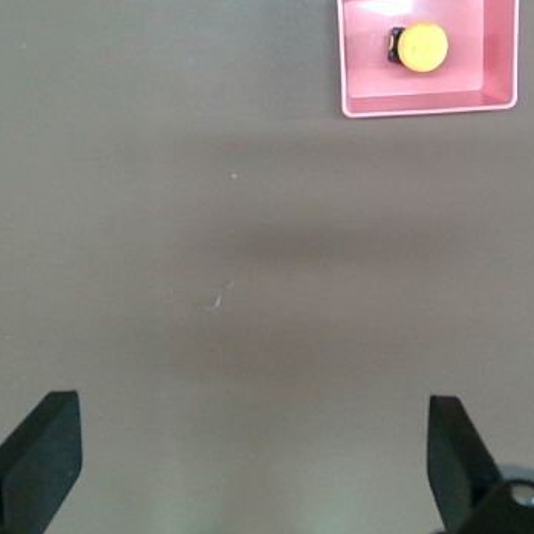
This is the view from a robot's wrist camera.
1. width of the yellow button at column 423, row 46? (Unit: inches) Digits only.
1.5
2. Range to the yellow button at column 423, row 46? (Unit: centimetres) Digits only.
46.5
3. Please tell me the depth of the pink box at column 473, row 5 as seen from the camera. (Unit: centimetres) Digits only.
53.5
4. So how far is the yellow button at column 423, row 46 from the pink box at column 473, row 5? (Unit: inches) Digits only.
4.2
